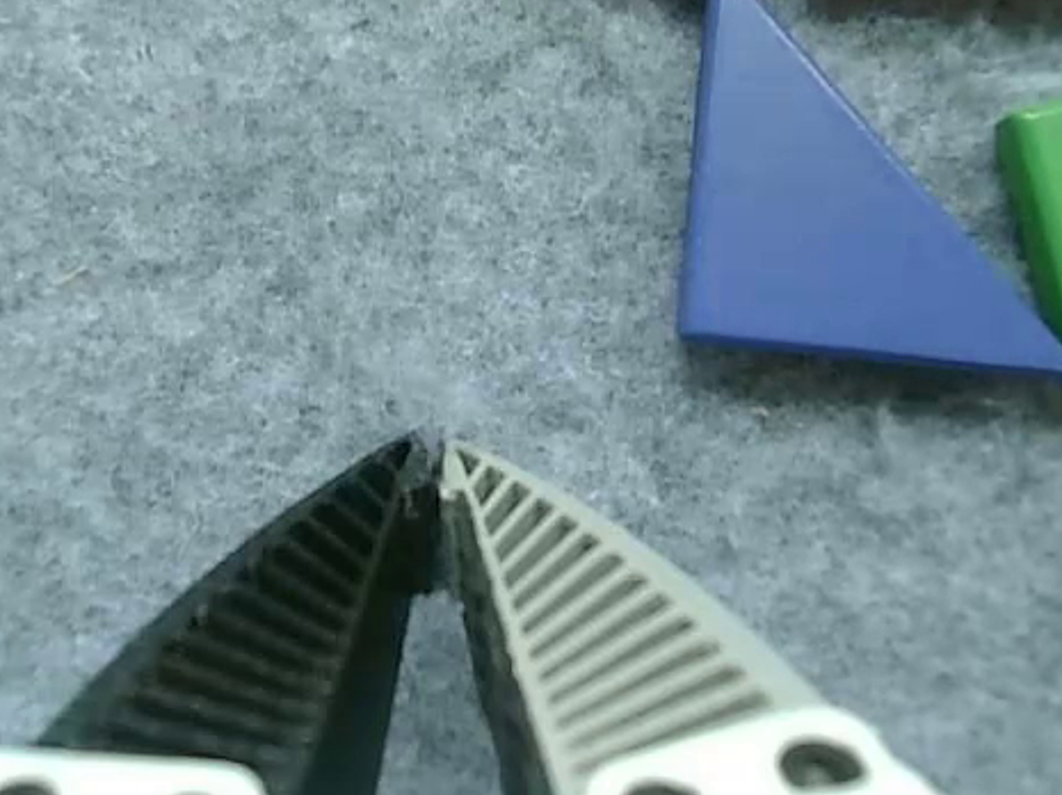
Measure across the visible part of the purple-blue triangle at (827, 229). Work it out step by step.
Physical span ~ 3.1 cm
Edges: (704, 339), (901, 165)
Apparent span = sqrt((901 - 704)**2 + (339 - 165)**2) = 263 px
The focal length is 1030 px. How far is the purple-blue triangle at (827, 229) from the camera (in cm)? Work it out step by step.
Depth = focal length * physical span / apparent span = 1030 * 3.1 / 263 = 12.1 cm
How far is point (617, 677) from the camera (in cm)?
8.5
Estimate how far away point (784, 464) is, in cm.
13.0
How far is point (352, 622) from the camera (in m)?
0.095
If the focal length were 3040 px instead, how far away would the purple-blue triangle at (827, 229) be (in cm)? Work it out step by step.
Depth = focal length * physical span / apparent span = 3040 * 3.1 / 263 = 35.8 cm
